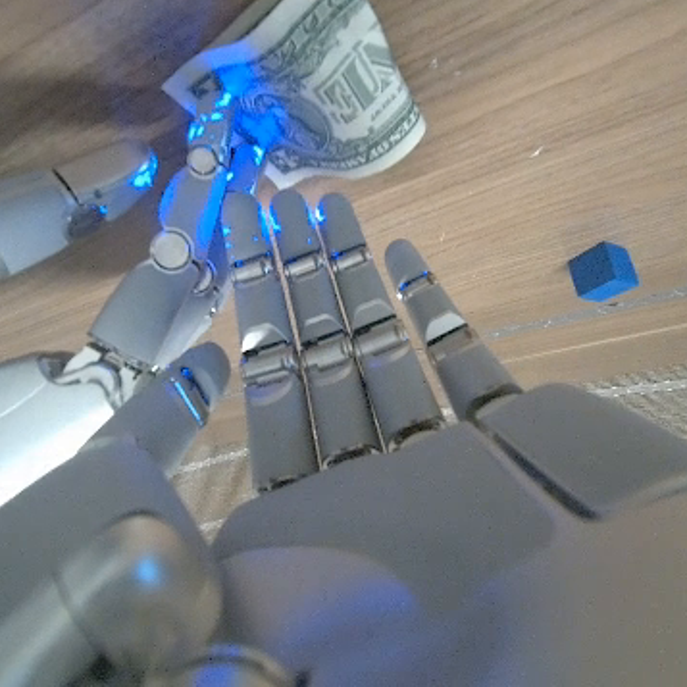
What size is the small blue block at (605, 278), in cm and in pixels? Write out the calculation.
True size ≈ 3.4 cm
Edge pixels: (591, 246), (613, 297)
Size in the image = √((613 − 591)² + (297 − 246)²) = 56 px
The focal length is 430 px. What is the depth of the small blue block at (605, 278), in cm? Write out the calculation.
Distance = focal length × true size / size in the image = 430 × 3.4 / 56 = 26.1 cm
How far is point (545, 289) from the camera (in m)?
0.324
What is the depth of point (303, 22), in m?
0.133
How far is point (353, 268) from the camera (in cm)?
12.6
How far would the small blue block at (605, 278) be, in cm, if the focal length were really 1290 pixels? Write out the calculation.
Distance = focal length × true size / size in the image = 1290 × 3.4 / 56 = 78.3 cm
